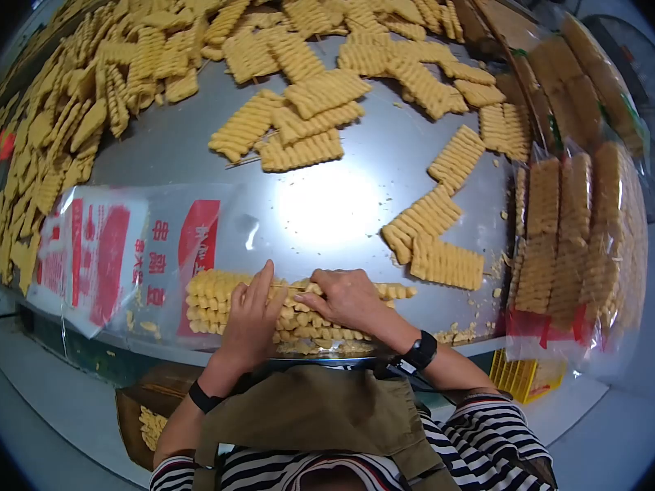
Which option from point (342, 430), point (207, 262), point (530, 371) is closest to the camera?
point (342, 430)

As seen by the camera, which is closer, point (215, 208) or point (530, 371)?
point (215, 208)

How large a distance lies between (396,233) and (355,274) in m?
0.139

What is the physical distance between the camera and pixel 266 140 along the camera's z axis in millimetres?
410

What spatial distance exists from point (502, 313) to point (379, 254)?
34.9cm

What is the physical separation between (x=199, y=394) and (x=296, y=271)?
0.828 feet

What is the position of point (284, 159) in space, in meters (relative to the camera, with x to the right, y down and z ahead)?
(-0.073, -0.148, 0.412)

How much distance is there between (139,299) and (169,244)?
0.435 ft

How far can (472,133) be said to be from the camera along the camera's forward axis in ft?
1.520

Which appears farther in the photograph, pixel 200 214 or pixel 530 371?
pixel 530 371

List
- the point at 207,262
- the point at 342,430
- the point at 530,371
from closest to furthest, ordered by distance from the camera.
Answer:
1. the point at 342,430
2. the point at 207,262
3. the point at 530,371

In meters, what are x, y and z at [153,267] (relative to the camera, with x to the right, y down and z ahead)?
(-0.333, 0.041, 0.396)

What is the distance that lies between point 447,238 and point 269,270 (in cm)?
60.3

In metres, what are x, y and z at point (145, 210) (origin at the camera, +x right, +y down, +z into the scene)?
(-0.363, -0.070, 0.401)

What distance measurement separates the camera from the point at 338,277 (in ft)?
1.061

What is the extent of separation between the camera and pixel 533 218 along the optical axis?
39.8 cm

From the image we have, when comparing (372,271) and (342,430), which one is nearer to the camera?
(342,430)

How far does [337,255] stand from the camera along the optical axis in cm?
43.2

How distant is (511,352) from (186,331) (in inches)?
25.60

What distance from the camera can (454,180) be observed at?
1.469 feet

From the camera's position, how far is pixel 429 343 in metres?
0.300

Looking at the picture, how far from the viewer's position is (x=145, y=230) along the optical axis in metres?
0.399

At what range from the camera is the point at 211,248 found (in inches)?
16.07
